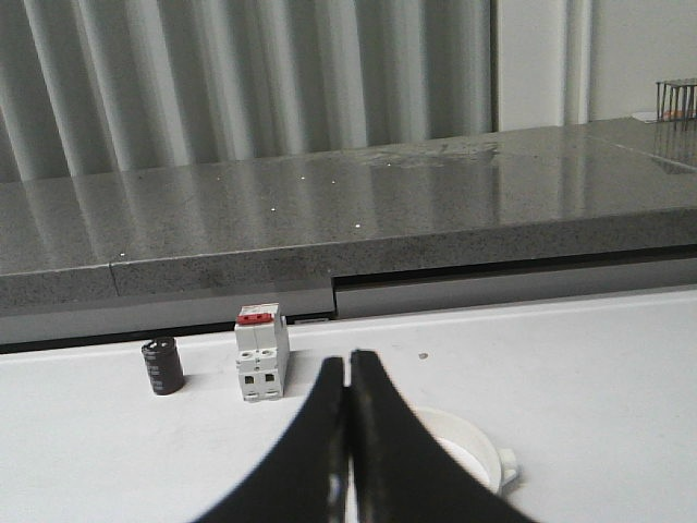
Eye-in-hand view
<question>Estimate how far from the lens the point at (122, 232) is.
A. 1.793 metres
B. 0.414 metres
C. 0.675 metres
D. 1.100 metres</question>
<answer>C</answer>
<question>Need the farther of the point at (639, 330) and the point at (426, 314) from the camera.
A. the point at (426, 314)
B. the point at (639, 330)</question>
<answer>A</answer>
<question>Work out how far the point at (468, 233) is from the camera's viewpoint.
A. 0.560 metres
B. 0.291 metres</question>
<answer>A</answer>
<question>Tell me how far into the scene the point at (601, 429) sits, measured from the camera.
A. 0.243 metres
B. 0.643 metres
C. 0.395 metres</question>
<answer>C</answer>
<question>So how far away from us is the point at (437, 367) in this picture?
A. 0.288 metres
B. 0.494 metres</question>
<answer>B</answer>
